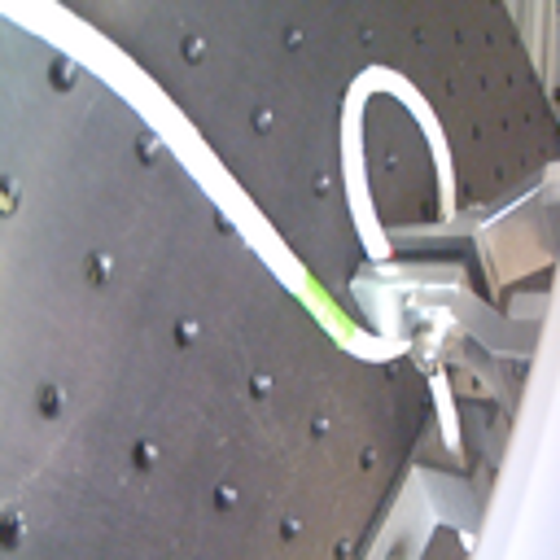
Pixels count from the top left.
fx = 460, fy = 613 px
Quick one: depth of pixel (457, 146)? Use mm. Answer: About 185 mm.
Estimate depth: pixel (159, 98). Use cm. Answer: Approximately 9.2 cm.
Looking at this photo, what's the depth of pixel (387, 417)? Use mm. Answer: I'd say 152 mm.
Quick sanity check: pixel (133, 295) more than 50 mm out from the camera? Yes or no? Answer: Yes.
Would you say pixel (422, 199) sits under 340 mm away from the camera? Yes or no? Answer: Yes.
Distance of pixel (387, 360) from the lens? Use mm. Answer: Depth: 152 mm.
